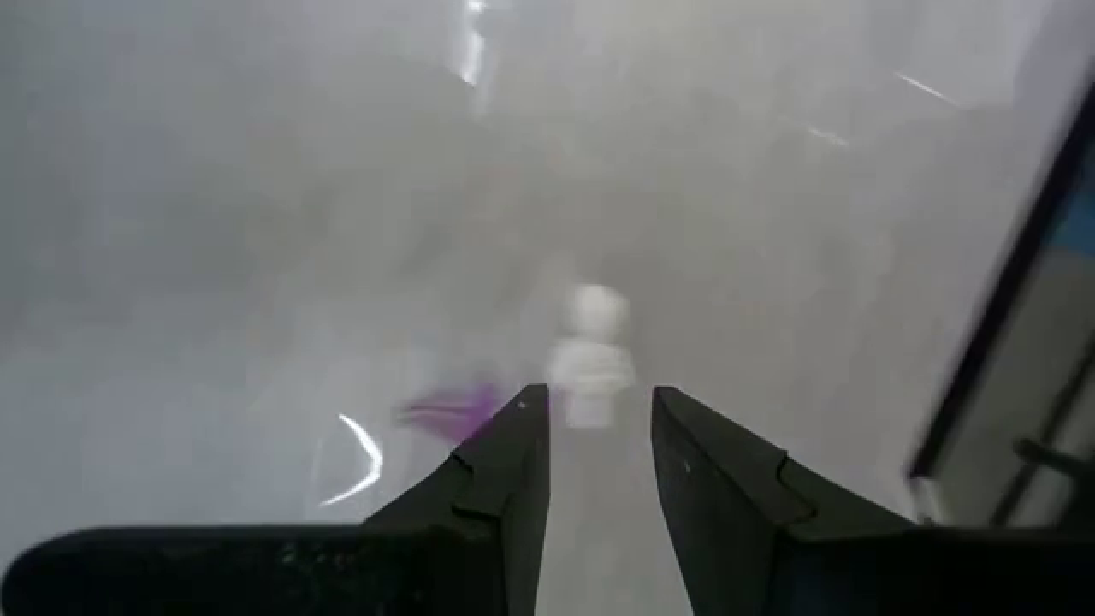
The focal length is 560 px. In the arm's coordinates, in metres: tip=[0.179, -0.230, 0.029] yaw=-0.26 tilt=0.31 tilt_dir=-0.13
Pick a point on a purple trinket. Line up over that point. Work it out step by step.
Purple trinket: at (452, 411)
Going straight down, the gripper lands at: (549, 346)
Error right in the picture: about -0.026 m
Error up in the picture: about -0.015 m
Picture right, in the arm's axes = (cos(yaw), sin(yaw)) = (cos(-0.26), sin(-0.26)) = (0.966, -0.257)
Picture up, in the arm's axes = (-sin(yaw), cos(yaw)) = (0.257, 0.966)
Move = error right * picture right + error up * picture up = -0.026 * (0.966, -0.257) + (-0.015) * (0.257, 0.966) = (-0.029, -0.008) m
Goal = tip + move = (0.179, -0.230) + (-0.029, -0.008) = (0.150, -0.238) m
Distance to move = sqrt((-0.029)^2 + (-0.008)^2) = 0.030 m
Lined up already (within 0.02 m)? 0.030 >= 0.02, so no
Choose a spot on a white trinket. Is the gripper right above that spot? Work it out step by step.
White trinket: at (592, 361)
Going straight down, the gripper lands at: (549, 346)
Error right in the picture: about 0.012 m
Error up in the picture: about -0.006 m
Picture right, in the arm's axes = (cos(yaw), sin(yaw)) = (cos(-0.26), sin(-0.26)) = (0.966, -0.257)
Picture up, in the arm's axes = (-sin(yaw), cos(yaw)) = (0.257, 0.966)
Move = error right * picture right + error up * picture up = 0.012 * (0.966, -0.257) + (-0.006) * (0.257, 0.966) = (0.010, -0.009) m
Goal = tip + move = (0.179, -0.230) + (0.010, -0.009) = (0.189, -0.239) m
Distance to move = sqrt(0.010^2 + (-0.009)^2) = 0.013 m
Lined up (within 0.02 m)? 0.013 < 0.02, so yes
